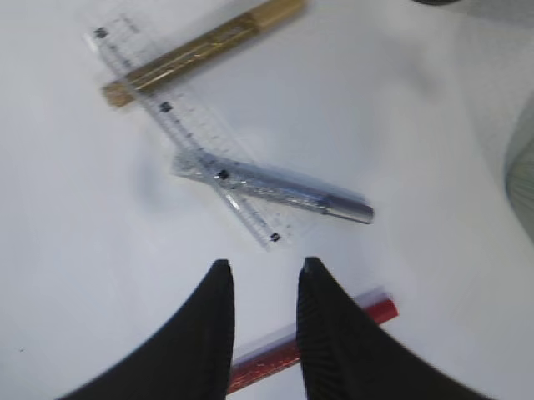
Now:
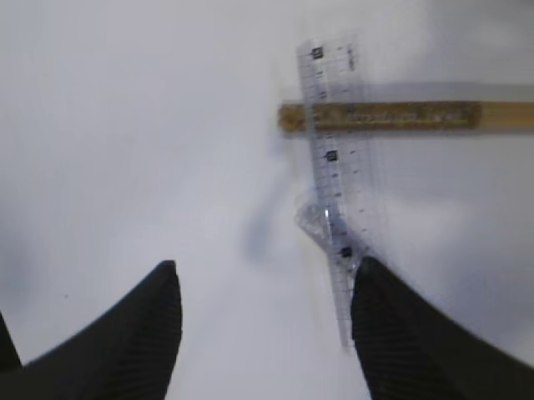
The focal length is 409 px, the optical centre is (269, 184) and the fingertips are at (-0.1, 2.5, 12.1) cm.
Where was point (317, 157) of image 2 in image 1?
[156, 114]
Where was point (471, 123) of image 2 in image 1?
[253, 30]
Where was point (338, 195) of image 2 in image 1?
[190, 135]
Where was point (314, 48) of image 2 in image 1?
[98, 29]
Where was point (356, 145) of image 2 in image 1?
[180, 88]
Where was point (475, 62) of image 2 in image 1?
out of view
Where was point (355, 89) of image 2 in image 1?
[150, 46]
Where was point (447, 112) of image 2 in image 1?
[229, 29]
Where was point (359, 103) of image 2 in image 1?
[160, 56]
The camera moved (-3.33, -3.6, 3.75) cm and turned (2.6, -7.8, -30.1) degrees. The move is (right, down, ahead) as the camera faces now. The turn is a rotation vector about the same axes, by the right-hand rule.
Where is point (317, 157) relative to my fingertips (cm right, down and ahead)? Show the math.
In image 1: (156, 114)
Lens distortion: small
Without the rotation = (156, 114) rotated by (-2.6, 7.8, 30.1) degrees = (256, 102)
Parallax in x = 256 - 317 = -61 px
Pixels from centre = 256 - 269 = -13 px
Depth = (focal length * move right - pixels from centre * move ahead) / parallax = (409 * (-3.33) - (-13) * 3.75) / (-61) = (-1361.97 - (-48.75)) / (-61) = -1313.22 / (-61) = 21.5 cm
Right of the camera = (x - centre x) * depth / focal length = (317 - 269) * 21.5 / 409 = 2.5 cm
Down from the camera = (y - centre y) * depth / focal length = (157 - 184) * 21.5 / 409 = -1.4 cm
Offset = (right, down, depth) - fingertips = (2.5, -1.4, 21.5) - (-0.1, 2.5, 12.1) = (2.6, -3.9, 9.4) cm
If I closed now, would that point be between the fingertips? no
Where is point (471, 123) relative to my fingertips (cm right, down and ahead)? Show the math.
In image 1: (253, 30)
Lens distortion: small
Without the rotation = (253, 30) rotated by (-2.6, 7.8, 30.1) degrees = (381, 75)
Parallax in x = 381 - 471 = -90 px
Pixels from centre = 381 - 269 = 112 px
Depth = (focal length * move right - pixels from centre * move ahead) / parallax = (409 * (-3.33) - 112 * 3.75) / (-90) = (-1361.97 - 420) / (-90) = -1781.97 / (-90) = 19.8 cm
Right of the camera = (x - centre x) * depth / focal length = (471 - 269) * 19.8 / 409 = 9.8 cm
Down from the camera = (y - centre y) * depth / focal length = (123 - 184) * 19.8 / 409 = -3.0 cm
Offset = (right, down, depth) - fingertips = (9.8, -3.0, 19.8) - (-0.1, 2.5, 12.1) = (9.9, -5.5, 7.7) cm
If I closed now, would that point be between the fingertips? no
